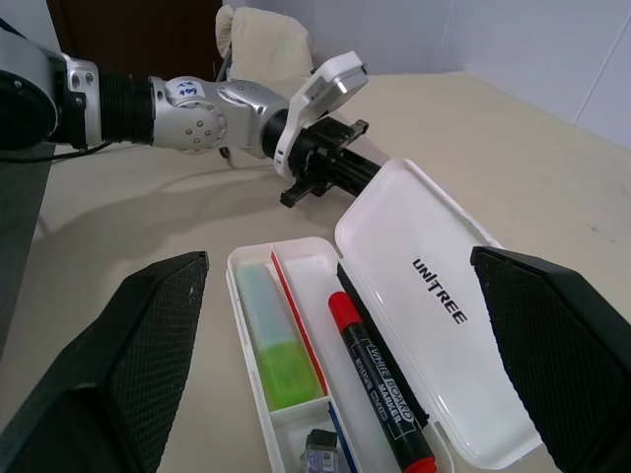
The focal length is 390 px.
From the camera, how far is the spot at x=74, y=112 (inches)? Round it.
11 in.
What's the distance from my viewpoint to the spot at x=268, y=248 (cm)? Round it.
32 cm.
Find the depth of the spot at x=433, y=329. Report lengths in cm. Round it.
24 cm.
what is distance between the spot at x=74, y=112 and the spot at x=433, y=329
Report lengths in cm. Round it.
29 cm.
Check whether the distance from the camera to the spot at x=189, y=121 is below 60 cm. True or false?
True.
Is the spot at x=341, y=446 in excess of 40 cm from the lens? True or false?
False.
